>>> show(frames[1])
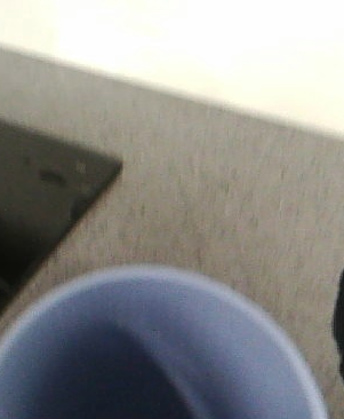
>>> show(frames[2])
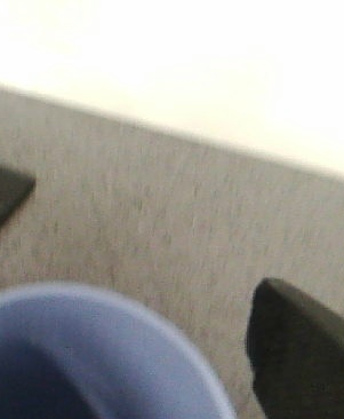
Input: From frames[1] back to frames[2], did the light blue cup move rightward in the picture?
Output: no
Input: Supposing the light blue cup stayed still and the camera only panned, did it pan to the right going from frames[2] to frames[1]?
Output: no
